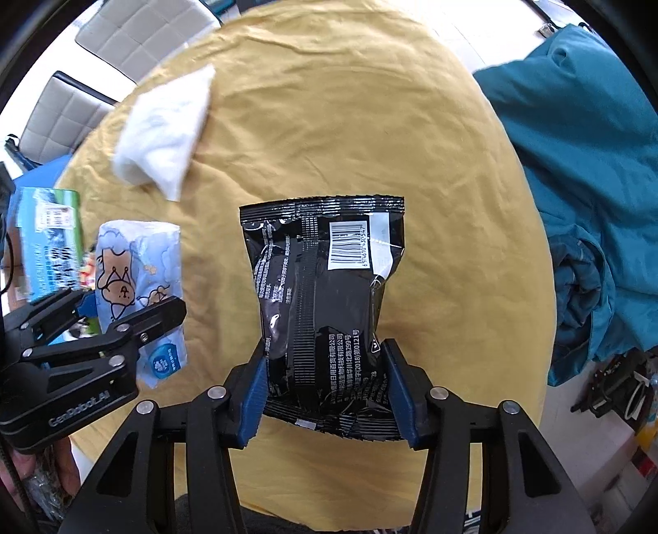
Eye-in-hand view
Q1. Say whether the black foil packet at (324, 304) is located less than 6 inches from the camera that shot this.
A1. Yes.

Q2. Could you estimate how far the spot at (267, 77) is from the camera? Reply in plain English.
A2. That's 6 inches.

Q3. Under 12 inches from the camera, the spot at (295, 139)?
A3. Yes.

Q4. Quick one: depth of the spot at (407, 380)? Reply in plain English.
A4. Approximately 3 inches.

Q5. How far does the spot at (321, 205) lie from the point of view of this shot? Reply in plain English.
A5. I'd estimate 4 inches.

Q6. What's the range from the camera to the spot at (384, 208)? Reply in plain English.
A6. 4 inches, roughly.

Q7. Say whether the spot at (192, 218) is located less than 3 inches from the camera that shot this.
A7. No.

